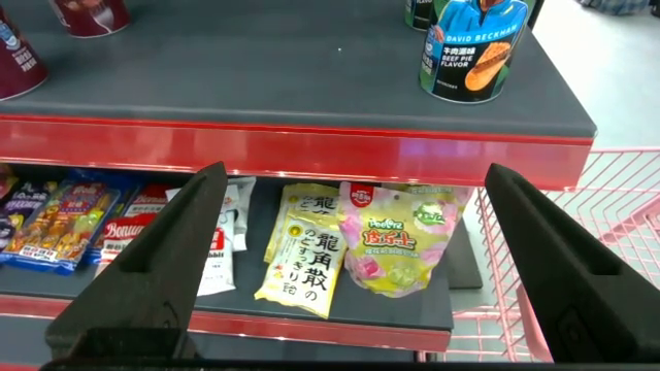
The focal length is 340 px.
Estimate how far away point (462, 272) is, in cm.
107.3
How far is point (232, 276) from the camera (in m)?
0.613
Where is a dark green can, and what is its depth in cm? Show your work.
Position in the image: (475, 46)
Opposite edges: (427, 37), (509, 56)
Span in the image = sqrt((509 - 427)^2 + (56 - 37)^2) = 84 px
True span ≈ 5.7 cm
Depth = focal length * true span / span in the image = 340 * 5.7 / 84 = 23.1 cm
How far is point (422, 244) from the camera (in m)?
0.496
